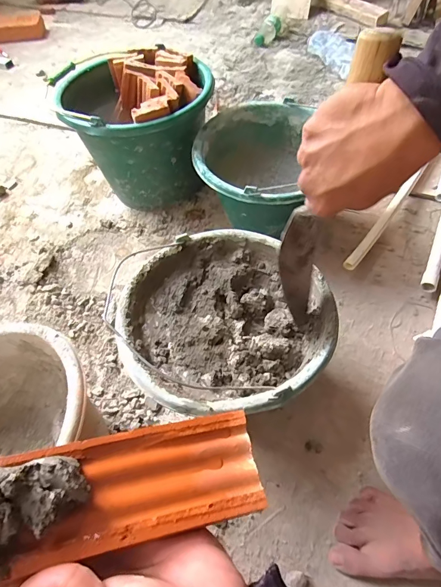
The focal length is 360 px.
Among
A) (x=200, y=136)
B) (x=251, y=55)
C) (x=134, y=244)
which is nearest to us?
(x=200, y=136)

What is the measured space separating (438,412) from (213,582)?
152 millimetres

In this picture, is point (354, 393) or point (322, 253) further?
point (322, 253)

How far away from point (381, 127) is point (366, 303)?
0.460 m

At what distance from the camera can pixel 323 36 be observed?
1.144 metres

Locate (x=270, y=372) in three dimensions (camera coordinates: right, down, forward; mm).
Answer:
(64, 101, 460)

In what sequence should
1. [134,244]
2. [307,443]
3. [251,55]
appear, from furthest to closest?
[251,55] → [134,244] → [307,443]

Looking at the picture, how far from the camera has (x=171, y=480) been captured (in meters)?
0.232

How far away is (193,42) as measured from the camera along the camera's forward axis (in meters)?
1.337

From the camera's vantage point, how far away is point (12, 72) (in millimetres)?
1248

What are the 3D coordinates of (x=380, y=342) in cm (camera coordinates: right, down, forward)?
(26.9, 8.3, 61.3)

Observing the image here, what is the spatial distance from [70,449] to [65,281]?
552 millimetres

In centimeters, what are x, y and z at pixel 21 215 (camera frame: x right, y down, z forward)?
(-46.4, -18.3, 84.8)

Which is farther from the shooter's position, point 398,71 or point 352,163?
point 352,163

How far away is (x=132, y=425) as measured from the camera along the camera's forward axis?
1.814ft

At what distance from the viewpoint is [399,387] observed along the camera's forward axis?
7.85 inches

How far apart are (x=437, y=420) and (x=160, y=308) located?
0.383 m

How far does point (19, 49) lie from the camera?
1360 millimetres

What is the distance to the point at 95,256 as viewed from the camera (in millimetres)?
763

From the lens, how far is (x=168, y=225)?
30.89 inches

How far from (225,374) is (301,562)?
0.263m

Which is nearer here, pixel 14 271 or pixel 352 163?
pixel 352 163

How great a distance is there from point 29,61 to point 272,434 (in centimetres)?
147.9
